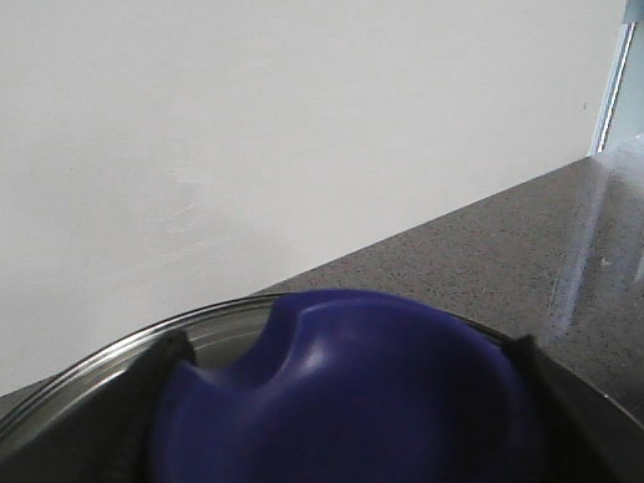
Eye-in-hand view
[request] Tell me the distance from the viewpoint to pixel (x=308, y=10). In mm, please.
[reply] Close to 368 mm.
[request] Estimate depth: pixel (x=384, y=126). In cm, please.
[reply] The depth is 45.7 cm.
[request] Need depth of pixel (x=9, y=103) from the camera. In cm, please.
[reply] Its depth is about 29.2 cm.
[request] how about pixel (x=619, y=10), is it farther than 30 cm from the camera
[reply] Yep.
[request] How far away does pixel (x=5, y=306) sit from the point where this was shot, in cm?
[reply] 33.9 cm, roughly.
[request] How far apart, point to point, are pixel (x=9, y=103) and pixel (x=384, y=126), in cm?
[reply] Looks like 25.5 cm.
